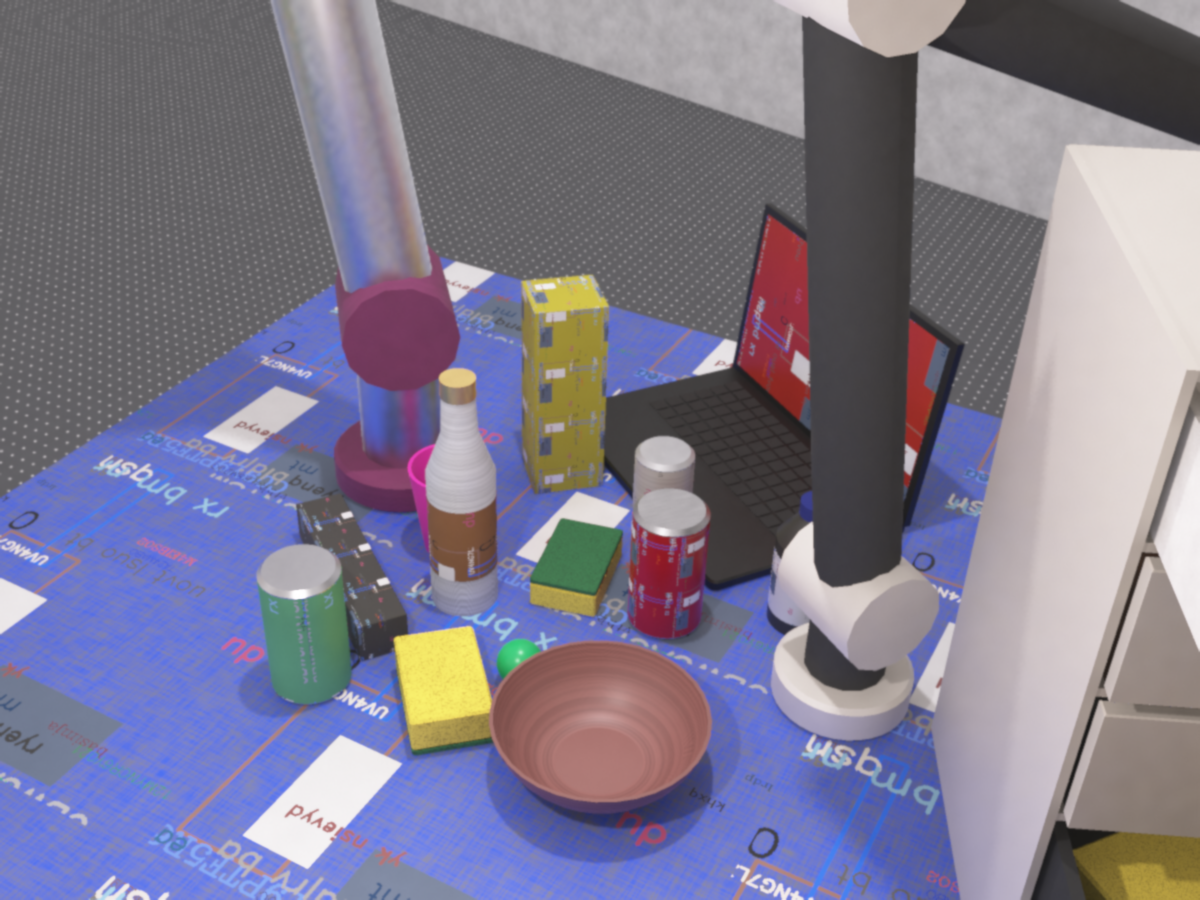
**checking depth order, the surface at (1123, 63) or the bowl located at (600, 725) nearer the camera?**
The surface at (1123, 63)

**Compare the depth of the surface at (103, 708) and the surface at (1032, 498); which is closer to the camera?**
The surface at (1032, 498)

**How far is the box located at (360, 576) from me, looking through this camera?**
1.211m

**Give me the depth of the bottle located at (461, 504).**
1.161m

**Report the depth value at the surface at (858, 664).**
1.071m

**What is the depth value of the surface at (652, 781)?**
1.070m

